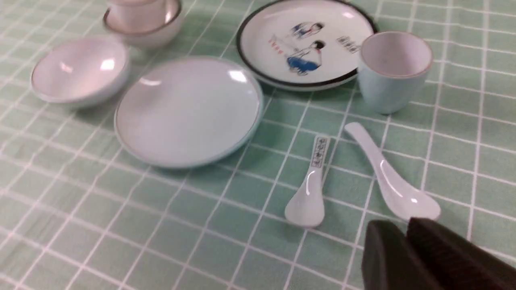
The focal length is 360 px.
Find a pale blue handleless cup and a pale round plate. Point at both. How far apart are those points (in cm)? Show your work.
Pale blue handleless cup: at (395, 65), depth: about 41.5 cm
Pale round plate: at (188, 113), depth: about 46.1 cm
Difference across the image: about 24.8 cm
Depth difference = 46.1 - 41.5 = 4.6 cm
Total distance = sqrt(difference across the image^2 + depth difference^2) = sqrt(24.8^2 + 4.6^2) = 25.2 cm
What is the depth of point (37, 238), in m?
0.39
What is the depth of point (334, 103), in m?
0.46
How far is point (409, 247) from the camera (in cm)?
9.5
